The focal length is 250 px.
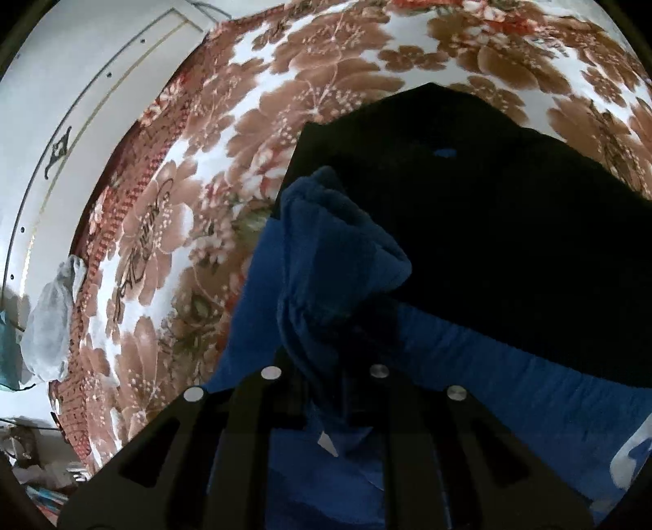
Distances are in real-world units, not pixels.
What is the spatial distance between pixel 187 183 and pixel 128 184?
226 millimetres

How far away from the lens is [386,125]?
0.516 feet

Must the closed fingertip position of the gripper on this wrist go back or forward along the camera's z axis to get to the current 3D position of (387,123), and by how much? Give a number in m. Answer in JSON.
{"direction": "forward", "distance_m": 0.028}

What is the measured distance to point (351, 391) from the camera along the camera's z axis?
7.1 cm

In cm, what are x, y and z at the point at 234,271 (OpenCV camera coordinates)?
(-8.0, 0.8, 20.6)

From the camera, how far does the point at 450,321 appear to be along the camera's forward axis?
11.1 cm

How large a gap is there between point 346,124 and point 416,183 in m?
0.084

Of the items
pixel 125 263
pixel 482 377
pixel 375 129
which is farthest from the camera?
pixel 125 263

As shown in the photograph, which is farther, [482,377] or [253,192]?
[253,192]

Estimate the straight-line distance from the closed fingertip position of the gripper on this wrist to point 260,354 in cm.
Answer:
4.9

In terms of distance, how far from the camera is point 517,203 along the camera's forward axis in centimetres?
10.7

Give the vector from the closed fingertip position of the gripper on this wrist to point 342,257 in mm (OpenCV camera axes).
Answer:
(5, -39, -34)

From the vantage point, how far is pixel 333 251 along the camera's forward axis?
9.5cm

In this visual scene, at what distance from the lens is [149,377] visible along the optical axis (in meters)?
0.208

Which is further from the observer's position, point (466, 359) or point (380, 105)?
point (380, 105)

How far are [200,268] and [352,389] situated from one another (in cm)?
20.4

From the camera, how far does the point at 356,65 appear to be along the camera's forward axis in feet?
0.785

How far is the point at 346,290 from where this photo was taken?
0.309 ft

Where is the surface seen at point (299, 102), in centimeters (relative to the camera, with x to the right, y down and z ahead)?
(-3.1, -18.8, 24.8)

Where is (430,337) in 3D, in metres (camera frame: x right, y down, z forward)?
(0.052, 0.037, 0.112)

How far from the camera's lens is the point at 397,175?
0.464ft

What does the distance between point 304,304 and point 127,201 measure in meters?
0.454

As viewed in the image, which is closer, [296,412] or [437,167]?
[296,412]

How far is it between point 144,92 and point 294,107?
0.578 m

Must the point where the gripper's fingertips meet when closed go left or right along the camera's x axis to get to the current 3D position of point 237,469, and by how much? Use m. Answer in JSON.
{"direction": "left", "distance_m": 0.020}

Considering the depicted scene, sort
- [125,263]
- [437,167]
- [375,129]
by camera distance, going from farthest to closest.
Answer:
1. [125,263]
2. [375,129]
3. [437,167]

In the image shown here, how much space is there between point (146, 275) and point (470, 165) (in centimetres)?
35.2
